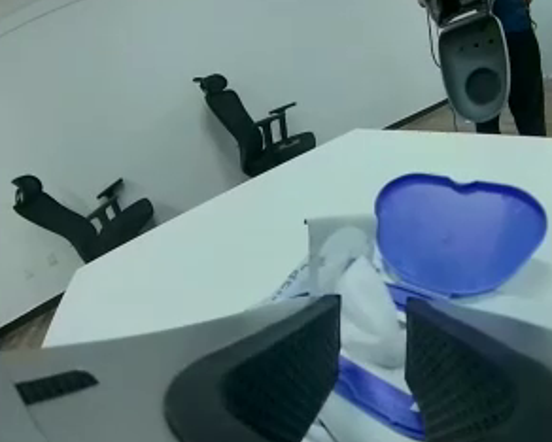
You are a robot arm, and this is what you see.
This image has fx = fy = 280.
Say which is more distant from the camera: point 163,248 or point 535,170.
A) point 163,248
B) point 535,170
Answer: A)
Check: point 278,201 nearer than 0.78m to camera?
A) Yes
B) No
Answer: A)
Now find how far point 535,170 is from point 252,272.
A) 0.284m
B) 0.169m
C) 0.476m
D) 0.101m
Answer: A)
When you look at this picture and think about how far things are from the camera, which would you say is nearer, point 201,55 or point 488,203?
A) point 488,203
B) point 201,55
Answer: A)
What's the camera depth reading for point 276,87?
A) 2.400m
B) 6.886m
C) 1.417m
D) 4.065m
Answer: A)
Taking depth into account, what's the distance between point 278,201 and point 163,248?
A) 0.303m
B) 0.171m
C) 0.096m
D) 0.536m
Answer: B)
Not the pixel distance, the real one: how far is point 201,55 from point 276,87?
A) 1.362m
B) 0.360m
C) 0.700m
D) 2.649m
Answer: C)
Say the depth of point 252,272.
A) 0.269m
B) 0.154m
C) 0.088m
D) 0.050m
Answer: A)
